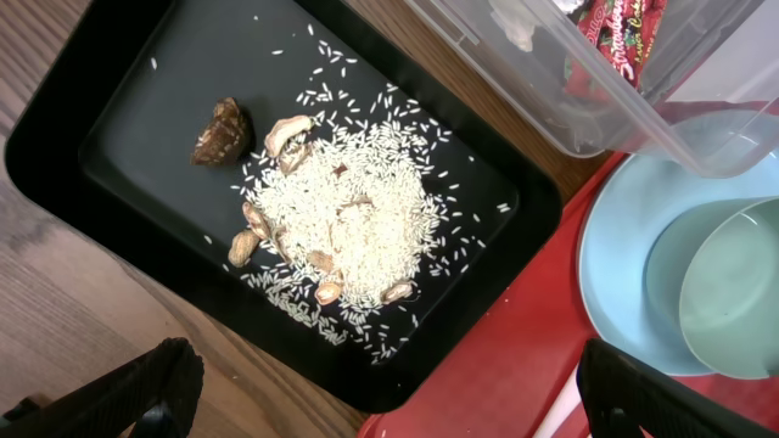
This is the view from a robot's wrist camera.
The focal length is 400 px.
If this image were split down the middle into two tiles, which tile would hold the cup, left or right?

right

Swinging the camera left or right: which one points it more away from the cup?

left

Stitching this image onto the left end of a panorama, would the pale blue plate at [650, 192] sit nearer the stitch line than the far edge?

yes

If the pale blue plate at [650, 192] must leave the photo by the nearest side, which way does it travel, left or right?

right

